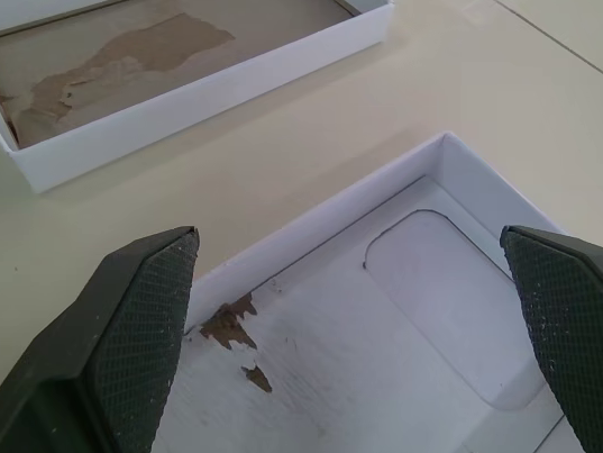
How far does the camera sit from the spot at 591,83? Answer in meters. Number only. 0.223
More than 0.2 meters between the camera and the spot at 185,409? Nope.
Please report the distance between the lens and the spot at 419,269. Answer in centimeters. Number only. 16.0
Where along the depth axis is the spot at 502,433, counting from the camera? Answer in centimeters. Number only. 13.3
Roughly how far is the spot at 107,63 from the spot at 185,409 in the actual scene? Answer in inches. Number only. 6.1
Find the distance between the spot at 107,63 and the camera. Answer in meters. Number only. 0.200
